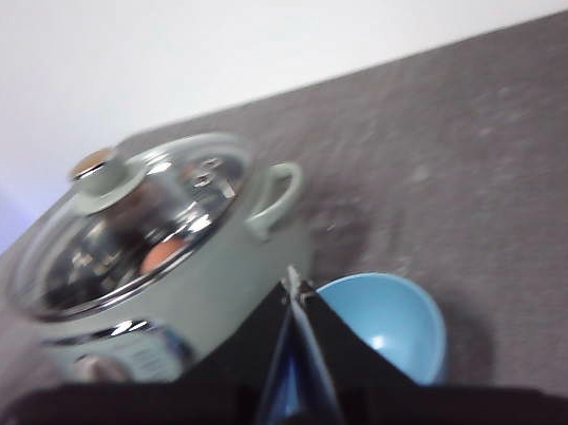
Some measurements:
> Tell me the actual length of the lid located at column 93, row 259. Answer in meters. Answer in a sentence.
The physical length of the lid located at column 93, row 259 comes to roughly 0.229 m.
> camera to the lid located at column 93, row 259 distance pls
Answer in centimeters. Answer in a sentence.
The lid located at column 93, row 259 sits 47.5 cm from the camera.
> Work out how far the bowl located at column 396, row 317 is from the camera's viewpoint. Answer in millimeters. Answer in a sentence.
The depth of the bowl located at column 396, row 317 is 339 mm.
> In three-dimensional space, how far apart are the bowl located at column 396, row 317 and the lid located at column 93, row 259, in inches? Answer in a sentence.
The estimated distance from the lid located at column 93, row 259 to the bowl located at column 396, row 317 is 12.0 in.
